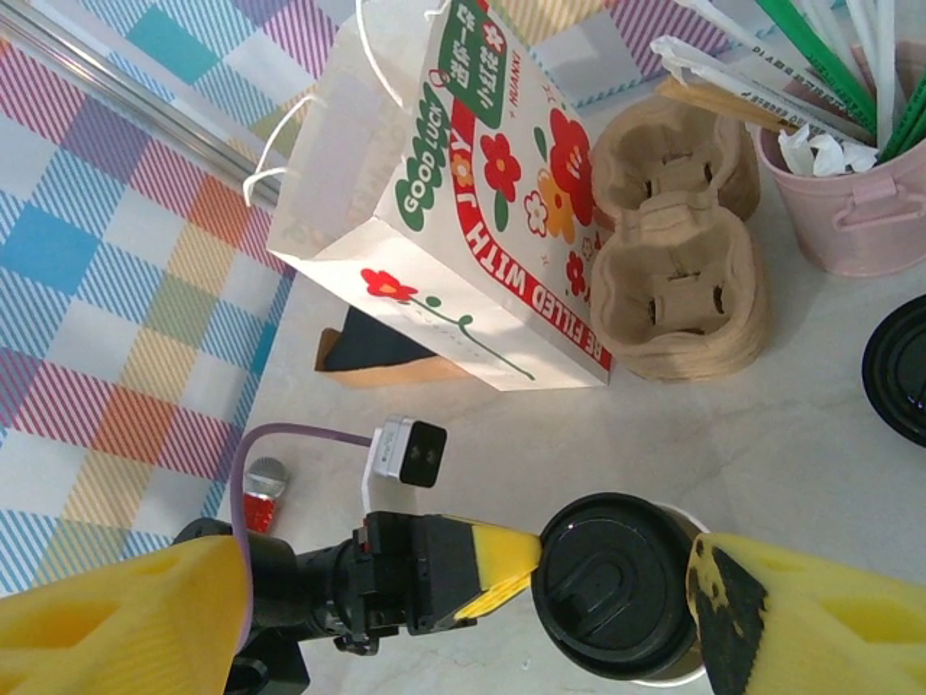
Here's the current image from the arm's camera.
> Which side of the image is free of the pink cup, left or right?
Left.
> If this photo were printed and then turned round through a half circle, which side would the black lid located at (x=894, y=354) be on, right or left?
Left.
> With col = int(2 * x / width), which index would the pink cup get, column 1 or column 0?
Column 1.
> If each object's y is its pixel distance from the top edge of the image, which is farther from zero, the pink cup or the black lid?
The black lid.
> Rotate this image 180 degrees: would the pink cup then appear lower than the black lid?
Yes.
